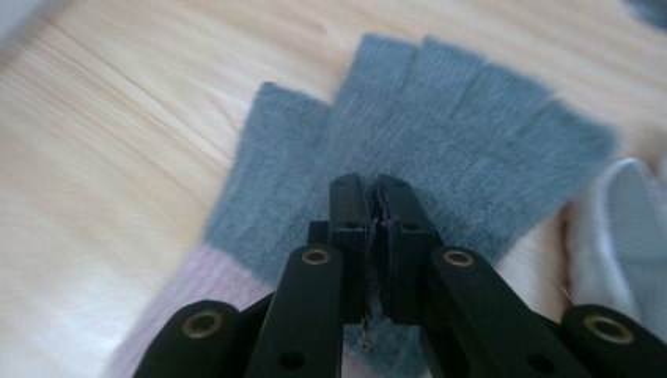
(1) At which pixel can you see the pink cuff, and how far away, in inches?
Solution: [206, 285], 4.8 in
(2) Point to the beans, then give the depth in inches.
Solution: I don't see any beans in this image.
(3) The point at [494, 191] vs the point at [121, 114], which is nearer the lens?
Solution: The point at [494, 191].
